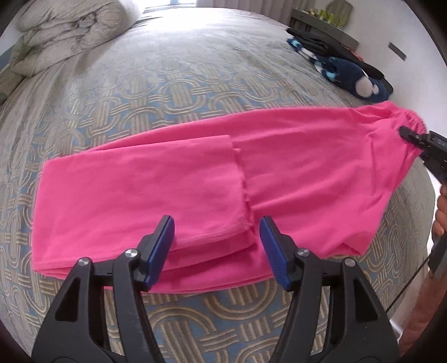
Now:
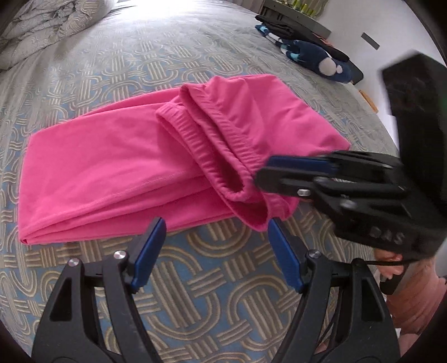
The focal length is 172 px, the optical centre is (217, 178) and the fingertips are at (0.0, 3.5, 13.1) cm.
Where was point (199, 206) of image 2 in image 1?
[221, 271]
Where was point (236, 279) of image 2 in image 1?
[249, 339]
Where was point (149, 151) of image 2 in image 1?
[167, 202]
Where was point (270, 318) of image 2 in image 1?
out of view
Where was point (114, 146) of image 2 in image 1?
[128, 193]
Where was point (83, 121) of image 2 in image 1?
[97, 155]
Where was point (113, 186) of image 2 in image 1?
[126, 242]
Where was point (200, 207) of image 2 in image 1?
[222, 272]
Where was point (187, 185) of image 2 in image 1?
[209, 249]
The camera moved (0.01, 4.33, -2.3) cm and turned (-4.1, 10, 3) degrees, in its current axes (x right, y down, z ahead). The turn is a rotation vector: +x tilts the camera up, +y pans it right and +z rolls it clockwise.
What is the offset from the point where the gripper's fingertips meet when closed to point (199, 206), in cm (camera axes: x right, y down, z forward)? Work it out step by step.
Same point in image 1: (221, 271)
Lens distortion: too large to triangulate
Depth: about 15.0 cm
Right of the camera = (x - centre x) * depth / focal length = (199 - 217) * 15.0 / 172 = -1.6 cm
Down from the camera = (y - centre y) * depth / focal length = (206 - 178) * 15.0 / 172 = 2.4 cm
From the fingertips = (right, down, depth) - fingertips = (-1.6, 2.4, 15.0) - (0.0, 3.5, 13.1) = (-1.6, -1.1, 1.9) cm
Is that point where the fingertips would close? no
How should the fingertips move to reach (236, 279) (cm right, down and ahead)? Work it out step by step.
Same point in image 1: (249, 339)
Lens distortion: too large to triangulate
Depth: about 13.7 cm
Right of the camera: about 1.8 cm
Down from the camera: about 9.2 cm
From the fingertips = (right, down, depth) - fingertips = (1.8, 9.2, 13.7) - (0.0, 3.5, 13.1) = (1.8, 5.7, 0.6) cm
Is that point where the fingertips would close? no
